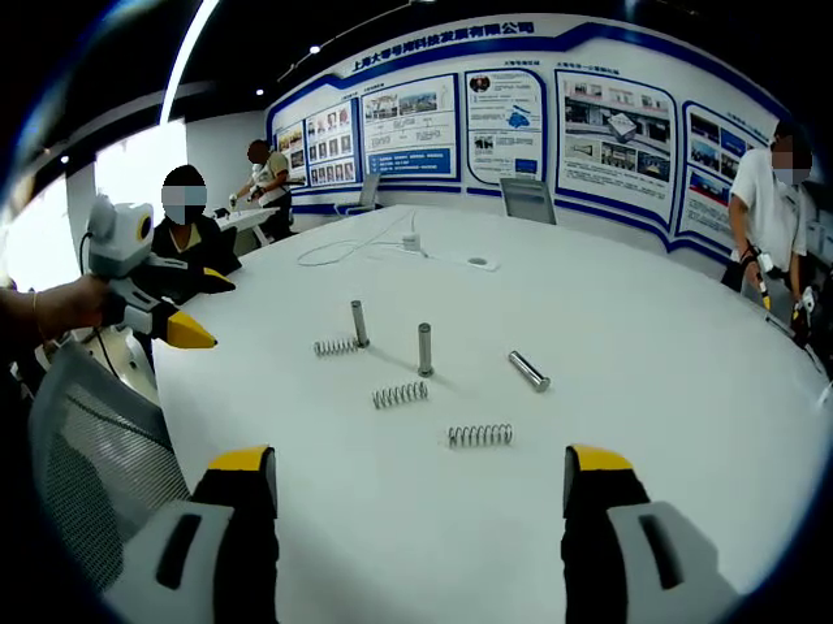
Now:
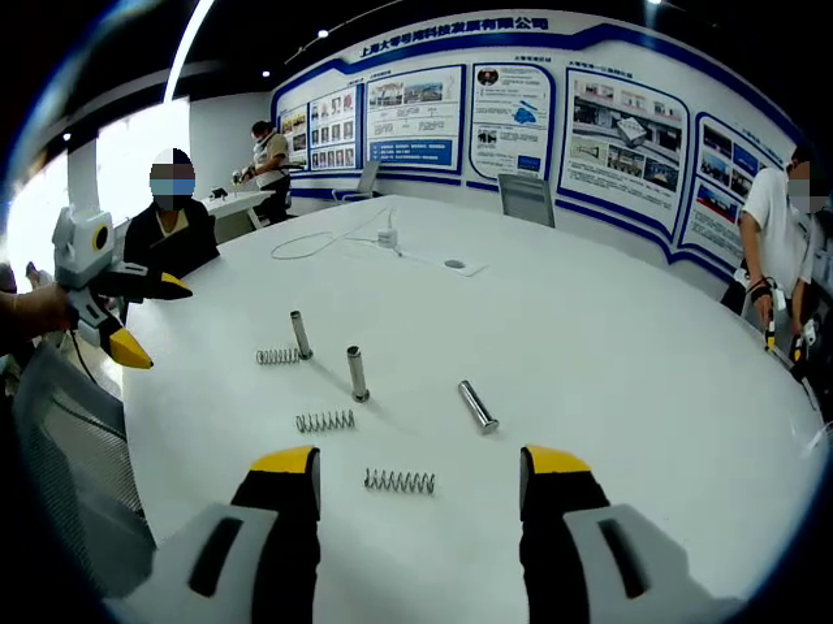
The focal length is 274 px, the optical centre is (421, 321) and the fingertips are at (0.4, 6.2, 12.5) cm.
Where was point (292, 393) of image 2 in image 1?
[358, 375]
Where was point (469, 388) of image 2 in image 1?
[519, 356]
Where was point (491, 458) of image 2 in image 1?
[549, 410]
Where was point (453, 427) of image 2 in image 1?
[510, 388]
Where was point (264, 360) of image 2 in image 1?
[322, 350]
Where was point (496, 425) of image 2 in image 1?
[548, 383]
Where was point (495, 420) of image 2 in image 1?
[546, 378]
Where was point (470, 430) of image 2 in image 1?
[526, 390]
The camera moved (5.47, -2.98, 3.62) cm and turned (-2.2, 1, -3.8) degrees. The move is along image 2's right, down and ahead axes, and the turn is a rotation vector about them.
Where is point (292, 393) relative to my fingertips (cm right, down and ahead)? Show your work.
In image 1: (358, 375)
Lens distortion: too large to triangulate
Estimated depth ≈ 24.8 cm
Right of the camera ≈ -13.0 cm
Down from the camera ≈ 7.2 cm
From the fingertips = (right, down, depth) - fingertips = (-13.0, 7.2, 24.8) - (0.4, 6.2, 12.5) = (-13.4, 1.0, 12.3) cm
Is that point where the fingertips would close? no
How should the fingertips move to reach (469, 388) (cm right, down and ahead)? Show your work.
In image 1: (519, 356)
Lens distortion: too large to triangulate
Estimated depth ≈ 25.7 cm
Right of the camera ≈ 4.7 cm
Down from the camera ≈ 6.4 cm
From the fingertips = (right, down, depth) - fingertips = (4.7, 6.4, 25.7) - (0.4, 6.2, 12.5) = (4.3, 0.2, 13.2) cm
Is that point where the fingertips would close? no
